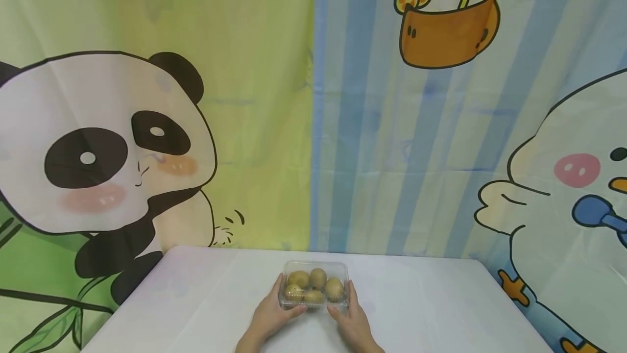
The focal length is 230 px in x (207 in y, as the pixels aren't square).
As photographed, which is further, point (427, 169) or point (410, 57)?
point (427, 169)

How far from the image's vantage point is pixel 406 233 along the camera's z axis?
707mm

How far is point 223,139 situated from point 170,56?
0.216 metres

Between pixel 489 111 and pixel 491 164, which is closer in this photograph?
pixel 489 111

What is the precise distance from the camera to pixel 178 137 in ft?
1.917

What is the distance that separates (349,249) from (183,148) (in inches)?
22.88

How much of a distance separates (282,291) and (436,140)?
0.556 meters

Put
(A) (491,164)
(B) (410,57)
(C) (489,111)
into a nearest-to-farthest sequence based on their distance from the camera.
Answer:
(B) (410,57), (C) (489,111), (A) (491,164)

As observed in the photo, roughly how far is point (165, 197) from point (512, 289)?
101.5 centimetres

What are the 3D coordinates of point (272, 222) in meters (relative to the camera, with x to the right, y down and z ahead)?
(-0.133, 0.155, 0.697)

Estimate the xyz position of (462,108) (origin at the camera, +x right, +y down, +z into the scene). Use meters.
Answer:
(0.350, -0.181, 0.549)

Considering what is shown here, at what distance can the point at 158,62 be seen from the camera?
50.3cm

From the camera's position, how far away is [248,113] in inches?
21.06

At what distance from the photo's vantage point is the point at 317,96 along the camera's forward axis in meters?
0.511

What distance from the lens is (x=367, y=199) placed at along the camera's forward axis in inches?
25.27

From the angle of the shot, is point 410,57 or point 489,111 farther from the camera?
point 489,111

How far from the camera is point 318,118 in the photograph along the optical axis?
20.99 inches

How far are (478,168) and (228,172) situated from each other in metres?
0.669

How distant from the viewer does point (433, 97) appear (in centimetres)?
51.8

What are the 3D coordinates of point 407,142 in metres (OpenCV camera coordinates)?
(0.224, -0.094, 0.563)

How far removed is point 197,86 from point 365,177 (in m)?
0.465

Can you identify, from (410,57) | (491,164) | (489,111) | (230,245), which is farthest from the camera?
(230,245)

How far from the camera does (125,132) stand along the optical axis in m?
0.483
